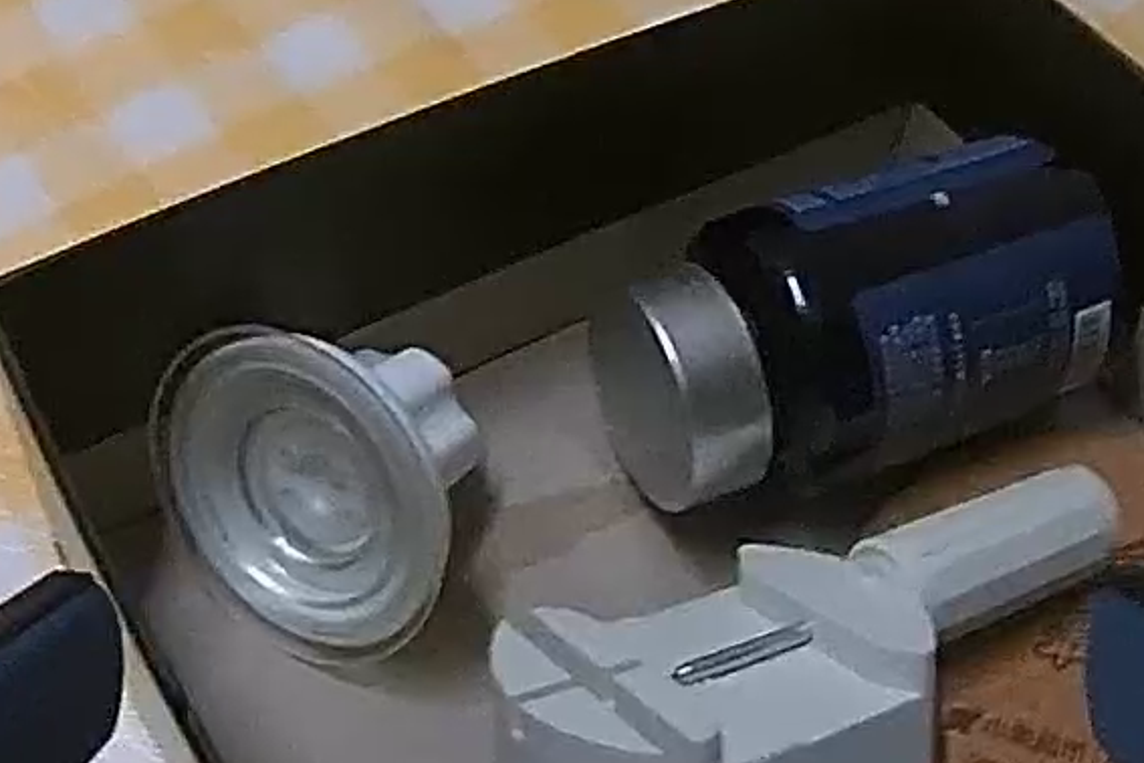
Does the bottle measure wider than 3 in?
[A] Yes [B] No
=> B
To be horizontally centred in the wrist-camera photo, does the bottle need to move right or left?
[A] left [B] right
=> A
